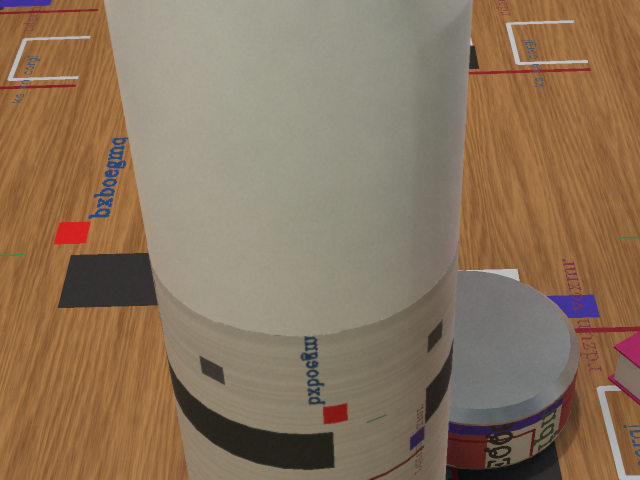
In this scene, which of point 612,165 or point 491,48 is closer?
point 612,165

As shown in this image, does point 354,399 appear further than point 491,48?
No

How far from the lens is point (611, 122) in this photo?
0.62m

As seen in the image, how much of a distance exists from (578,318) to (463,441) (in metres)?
0.11

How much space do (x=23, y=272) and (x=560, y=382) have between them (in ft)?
0.86

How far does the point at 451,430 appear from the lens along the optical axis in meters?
0.43

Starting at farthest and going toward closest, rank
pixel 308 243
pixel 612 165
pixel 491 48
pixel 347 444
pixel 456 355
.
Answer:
pixel 491 48, pixel 612 165, pixel 456 355, pixel 347 444, pixel 308 243

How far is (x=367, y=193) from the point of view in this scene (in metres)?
0.26

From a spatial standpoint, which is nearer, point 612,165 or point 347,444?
point 347,444

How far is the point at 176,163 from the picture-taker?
0.864 ft

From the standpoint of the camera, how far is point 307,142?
0.815ft

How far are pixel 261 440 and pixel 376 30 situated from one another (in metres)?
0.13

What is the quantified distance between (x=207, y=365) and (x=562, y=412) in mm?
187

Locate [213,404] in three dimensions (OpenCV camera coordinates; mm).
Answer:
(-30, 46, 317)

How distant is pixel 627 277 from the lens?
0.53 m

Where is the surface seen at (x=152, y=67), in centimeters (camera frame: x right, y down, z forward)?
(-3.7, -3.8, 24.9)

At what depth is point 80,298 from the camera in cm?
52.8

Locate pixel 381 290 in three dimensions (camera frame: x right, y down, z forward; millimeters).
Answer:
(15, 13, 284)

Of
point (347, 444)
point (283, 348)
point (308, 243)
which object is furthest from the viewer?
point (347, 444)

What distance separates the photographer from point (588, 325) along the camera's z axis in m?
0.50

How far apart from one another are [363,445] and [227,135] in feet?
0.37

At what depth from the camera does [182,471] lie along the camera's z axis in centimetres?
44.9

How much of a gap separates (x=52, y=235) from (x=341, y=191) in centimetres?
33.5
